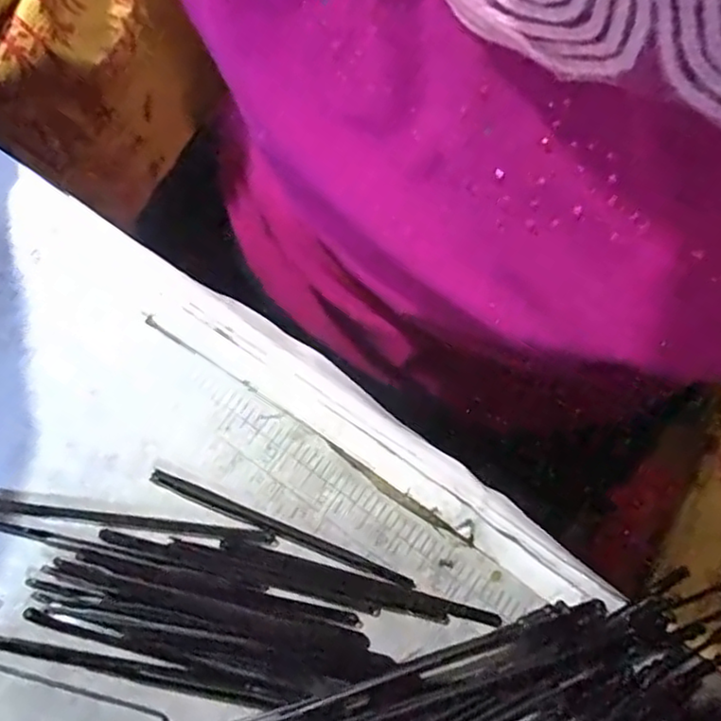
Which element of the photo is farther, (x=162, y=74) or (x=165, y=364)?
(x=162, y=74)

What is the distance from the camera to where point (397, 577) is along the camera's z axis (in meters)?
0.239

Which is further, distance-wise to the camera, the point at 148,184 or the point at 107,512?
the point at 148,184

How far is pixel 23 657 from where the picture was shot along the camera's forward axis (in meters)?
0.230

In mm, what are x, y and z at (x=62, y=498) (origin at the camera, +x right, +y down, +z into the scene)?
(-107, 50, 244)

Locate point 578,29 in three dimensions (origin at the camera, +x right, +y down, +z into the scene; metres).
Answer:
(0.060, -0.091, 0.186)

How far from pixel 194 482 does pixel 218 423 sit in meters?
0.023

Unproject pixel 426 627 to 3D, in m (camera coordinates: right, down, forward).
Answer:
(0.023, 0.093, 0.235)

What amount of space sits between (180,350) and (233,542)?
7.5 cm

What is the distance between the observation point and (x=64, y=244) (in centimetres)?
27.2

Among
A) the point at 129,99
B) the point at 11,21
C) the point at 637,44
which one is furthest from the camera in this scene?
the point at 129,99

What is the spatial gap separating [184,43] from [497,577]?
0.665 metres

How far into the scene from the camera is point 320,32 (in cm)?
23.5

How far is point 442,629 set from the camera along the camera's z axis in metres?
0.234

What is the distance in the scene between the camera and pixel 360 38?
22.7 cm

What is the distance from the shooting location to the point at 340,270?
323 mm

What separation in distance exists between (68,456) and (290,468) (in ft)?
0.267

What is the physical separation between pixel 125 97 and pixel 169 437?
0.530m

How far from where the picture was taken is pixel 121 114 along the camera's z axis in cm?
66.4

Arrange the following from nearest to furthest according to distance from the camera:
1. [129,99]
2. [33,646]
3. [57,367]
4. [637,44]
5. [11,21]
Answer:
[637,44] → [33,646] → [57,367] → [11,21] → [129,99]

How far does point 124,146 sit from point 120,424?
50.8 centimetres

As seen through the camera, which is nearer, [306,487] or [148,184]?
[306,487]

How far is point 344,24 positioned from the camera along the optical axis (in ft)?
0.745
